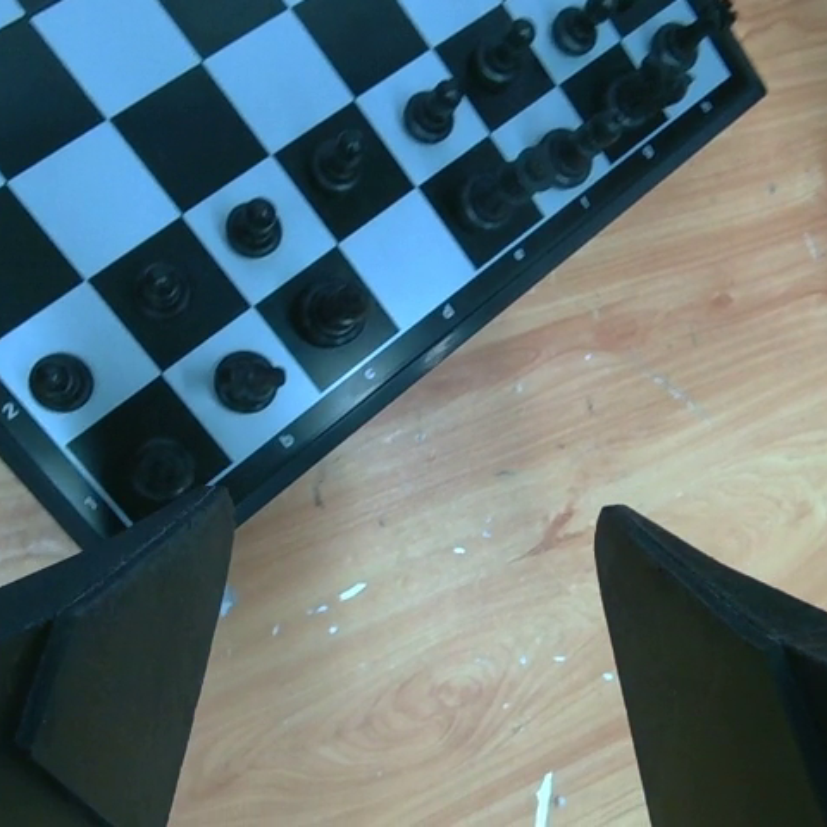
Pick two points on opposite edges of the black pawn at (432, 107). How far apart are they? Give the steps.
True size ≈ 1.9 cm
Edges: (421, 142), (441, 81)
Size in the image = √((441 − 421)² + (142 − 81)²) = 64 px
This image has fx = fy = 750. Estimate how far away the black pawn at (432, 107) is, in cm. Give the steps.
Depth = focal length × true size ÷ size in the image = 750 × 1.9 ÷ 64 = 22.3 cm
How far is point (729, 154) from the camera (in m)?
0.29
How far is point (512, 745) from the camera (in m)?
0.25
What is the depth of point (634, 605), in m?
0.12
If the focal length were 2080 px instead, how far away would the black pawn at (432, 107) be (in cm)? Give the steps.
Depth = focal length × true size ÷ size in the image = 2080 × 1.9 ÷ 64 = 61.8 cm
